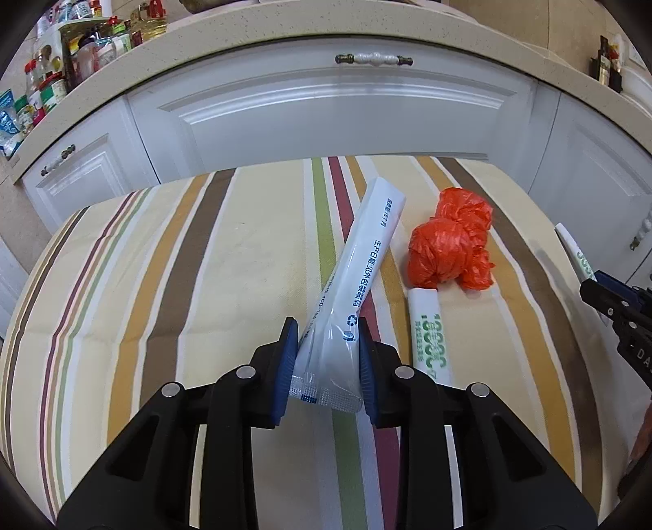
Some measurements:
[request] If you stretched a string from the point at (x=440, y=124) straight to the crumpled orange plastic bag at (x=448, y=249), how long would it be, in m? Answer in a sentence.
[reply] The vector from the point at (x=440, y=124) to the crumpled orange plastic bag at (x=448, y=249) has a length of 0.39 meters.
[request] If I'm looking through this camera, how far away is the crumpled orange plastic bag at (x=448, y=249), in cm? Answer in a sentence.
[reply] Along the camera's viewing axis, the crumpled orange plastic bag at (x=448, y=249) is 13 centimeters out.
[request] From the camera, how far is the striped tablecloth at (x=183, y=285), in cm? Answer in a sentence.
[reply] The striped tablecloth at (x=183, y=285) appears at a camera distance of 17 centimeters.
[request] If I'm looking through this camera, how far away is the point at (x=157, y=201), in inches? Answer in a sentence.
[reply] From the lens, the point at (x=157, y=201) is about 10 inches away.
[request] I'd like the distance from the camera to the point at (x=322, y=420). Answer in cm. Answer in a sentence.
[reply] The estimated depth of the point at (x=322, y=420) from the camera is 11 centimeters.
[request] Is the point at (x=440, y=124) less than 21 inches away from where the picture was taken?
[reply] yes
